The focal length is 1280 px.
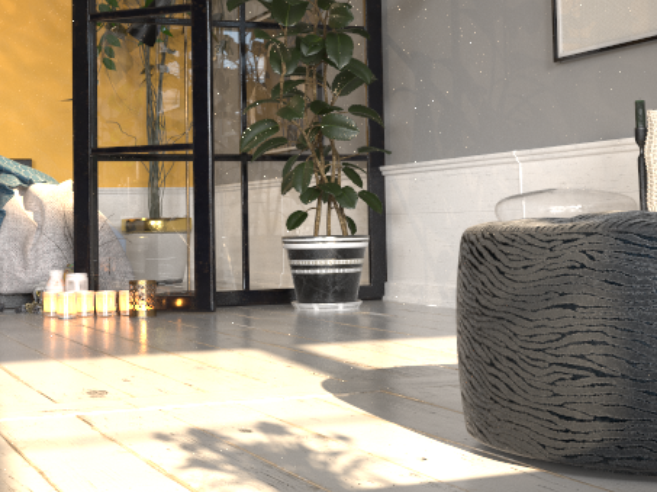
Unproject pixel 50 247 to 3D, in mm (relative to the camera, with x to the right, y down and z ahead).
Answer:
(-1204, 3, 5570)

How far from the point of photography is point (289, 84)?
518cm

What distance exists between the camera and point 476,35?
497 centimetres

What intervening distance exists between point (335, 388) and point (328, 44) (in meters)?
2.50

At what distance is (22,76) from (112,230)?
2.92m

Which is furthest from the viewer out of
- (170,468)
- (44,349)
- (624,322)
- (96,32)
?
(96,32)

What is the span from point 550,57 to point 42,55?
4.23 meters

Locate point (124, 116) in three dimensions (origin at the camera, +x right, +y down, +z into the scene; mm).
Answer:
(-830, -524, 5181)

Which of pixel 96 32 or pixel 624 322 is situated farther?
pixel 96 32

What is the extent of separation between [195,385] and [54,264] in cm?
288

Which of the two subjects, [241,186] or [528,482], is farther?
[241,186]

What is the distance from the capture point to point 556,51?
4.40 metres

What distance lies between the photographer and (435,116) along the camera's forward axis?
5309mm

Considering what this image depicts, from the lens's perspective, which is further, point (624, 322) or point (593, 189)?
point (593, 189)

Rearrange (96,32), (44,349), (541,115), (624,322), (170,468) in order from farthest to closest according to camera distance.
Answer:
(96,32) → (541,115) → (44,349) → (170,468) → (624,322)

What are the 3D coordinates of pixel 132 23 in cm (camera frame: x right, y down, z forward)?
(-80, -90, 515)

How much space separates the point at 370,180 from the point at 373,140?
184 millimetres

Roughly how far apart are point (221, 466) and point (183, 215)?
326cm

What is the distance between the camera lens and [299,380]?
286 cm

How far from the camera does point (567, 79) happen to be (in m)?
4.39

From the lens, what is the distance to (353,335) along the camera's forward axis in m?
3.95

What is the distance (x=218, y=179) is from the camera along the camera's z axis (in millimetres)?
5495

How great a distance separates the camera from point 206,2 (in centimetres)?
501
